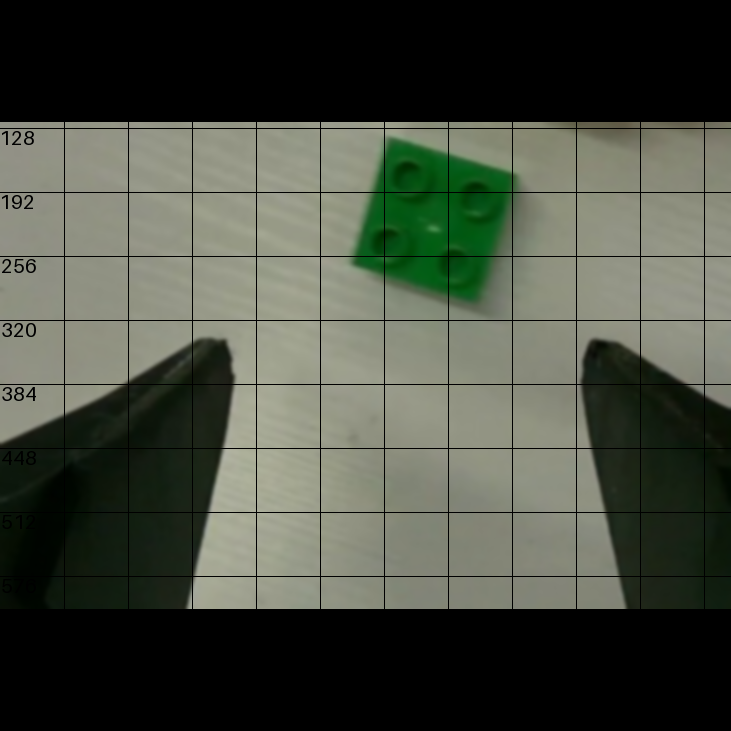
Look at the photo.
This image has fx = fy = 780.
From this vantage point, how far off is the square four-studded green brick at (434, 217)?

17.8 cm.

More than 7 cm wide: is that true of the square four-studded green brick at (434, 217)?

No.

